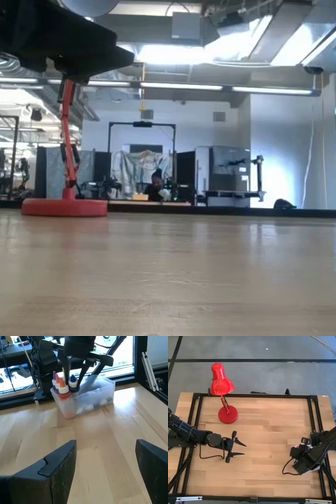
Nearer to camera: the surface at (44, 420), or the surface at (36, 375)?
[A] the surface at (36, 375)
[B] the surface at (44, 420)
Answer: [B]
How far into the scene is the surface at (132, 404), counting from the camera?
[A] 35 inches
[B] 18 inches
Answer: [B]
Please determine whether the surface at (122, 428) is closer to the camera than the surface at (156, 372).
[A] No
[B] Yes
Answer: [B]
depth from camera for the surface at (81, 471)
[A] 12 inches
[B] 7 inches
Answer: [A]
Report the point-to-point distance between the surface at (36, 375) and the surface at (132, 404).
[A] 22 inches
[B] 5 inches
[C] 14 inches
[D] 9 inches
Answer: [C]
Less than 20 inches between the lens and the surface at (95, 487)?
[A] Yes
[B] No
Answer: [A]
